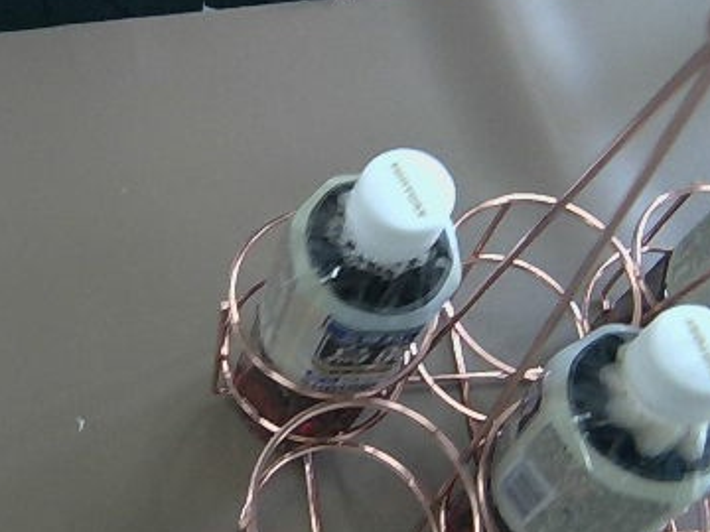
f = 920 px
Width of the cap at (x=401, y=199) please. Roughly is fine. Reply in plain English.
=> 3 centimeters wide.
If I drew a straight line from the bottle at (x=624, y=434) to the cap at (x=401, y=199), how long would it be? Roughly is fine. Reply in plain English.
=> Somewhere around 10 centimeters.
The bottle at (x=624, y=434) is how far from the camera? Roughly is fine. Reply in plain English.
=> Close to 28 centimeters.
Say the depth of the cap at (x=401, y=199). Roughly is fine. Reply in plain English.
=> Looks like 28 centimeters.
